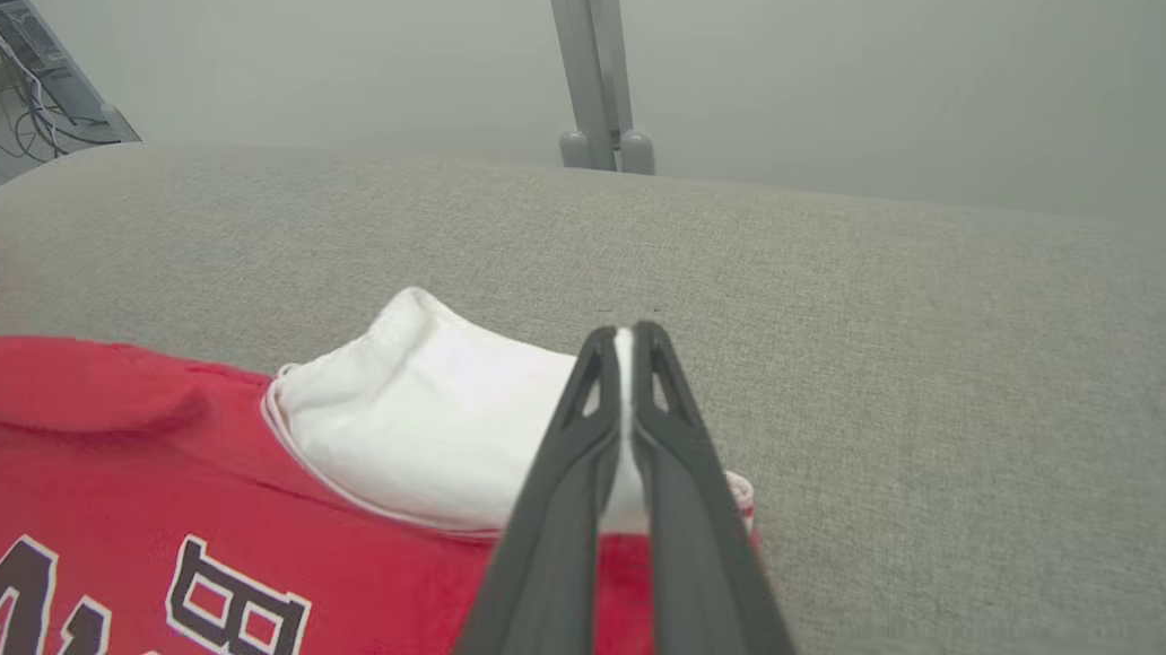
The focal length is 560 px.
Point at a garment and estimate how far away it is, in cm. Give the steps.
Location: (409, 416)
Opposite edges: (364, 507), (452, 310)
Apparent span = √((452 − 364)² + (507 − 310)²) = 216 px
Physical span ≈ 5.6 cm
Depth = focal length × physical span / apparent span = 560 × 5.6 / 216 = 14.5 cm
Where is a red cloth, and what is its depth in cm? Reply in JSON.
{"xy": [103, 492], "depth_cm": 20.5}
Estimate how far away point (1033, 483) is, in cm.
18.4
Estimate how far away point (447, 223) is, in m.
0.327
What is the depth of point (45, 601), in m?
0.182
